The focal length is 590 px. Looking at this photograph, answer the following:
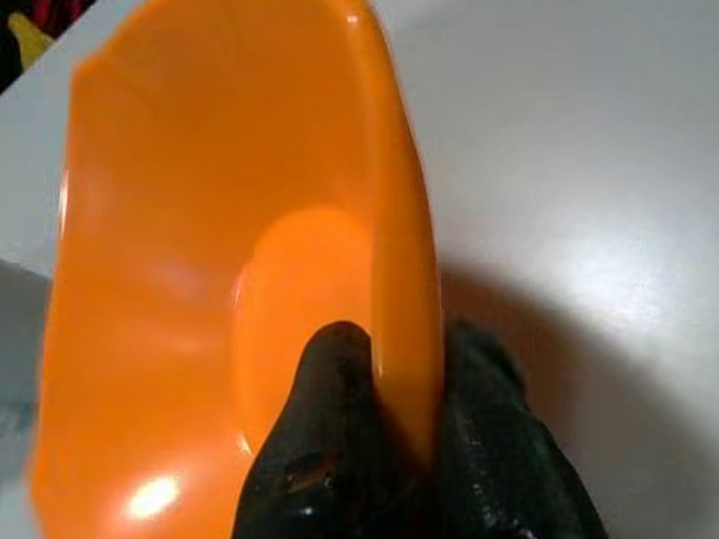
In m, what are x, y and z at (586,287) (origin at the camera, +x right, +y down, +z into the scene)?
(0.061, 0.005, 0.160)

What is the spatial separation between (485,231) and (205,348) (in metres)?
0.102

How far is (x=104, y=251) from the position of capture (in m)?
0.203

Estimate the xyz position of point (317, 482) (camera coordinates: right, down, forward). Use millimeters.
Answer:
(-4, 22, 62)

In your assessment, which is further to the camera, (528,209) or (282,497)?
(528,209)

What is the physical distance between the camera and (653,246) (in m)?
0.153

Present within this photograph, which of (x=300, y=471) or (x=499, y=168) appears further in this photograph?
(x=499, y=168)

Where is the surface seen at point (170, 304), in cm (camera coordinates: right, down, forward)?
(-6.6, 1.2, 20.4)

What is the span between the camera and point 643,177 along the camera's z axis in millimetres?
162

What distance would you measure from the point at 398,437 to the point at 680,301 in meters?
0.104

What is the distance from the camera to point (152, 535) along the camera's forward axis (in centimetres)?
18.1

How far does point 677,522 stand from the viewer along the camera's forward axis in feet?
0.419

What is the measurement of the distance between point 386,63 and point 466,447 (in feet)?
0.169

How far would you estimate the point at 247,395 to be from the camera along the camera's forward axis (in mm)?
191

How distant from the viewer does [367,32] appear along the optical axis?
3.28 inches

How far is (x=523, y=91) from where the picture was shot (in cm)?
19.9

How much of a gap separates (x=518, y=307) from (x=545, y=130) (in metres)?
0.059

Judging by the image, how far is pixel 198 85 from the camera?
0.536 ft

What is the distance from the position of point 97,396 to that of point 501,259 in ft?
0.471

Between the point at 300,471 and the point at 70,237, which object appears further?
the point at 70,237

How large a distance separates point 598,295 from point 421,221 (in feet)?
0.330
